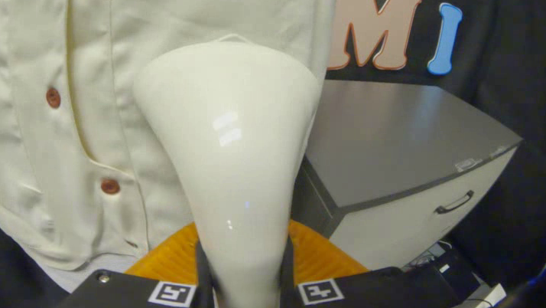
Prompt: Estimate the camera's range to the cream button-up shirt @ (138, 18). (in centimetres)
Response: 11.1 cm

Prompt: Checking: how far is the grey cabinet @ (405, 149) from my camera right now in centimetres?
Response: 28.0 cm

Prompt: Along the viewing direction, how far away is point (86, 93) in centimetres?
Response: 12.5 cm

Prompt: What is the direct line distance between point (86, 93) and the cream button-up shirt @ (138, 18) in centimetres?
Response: 6.6 cm

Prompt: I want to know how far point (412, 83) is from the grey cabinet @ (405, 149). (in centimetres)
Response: 57.9 cm

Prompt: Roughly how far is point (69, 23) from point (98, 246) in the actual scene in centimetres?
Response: 23.5 cm

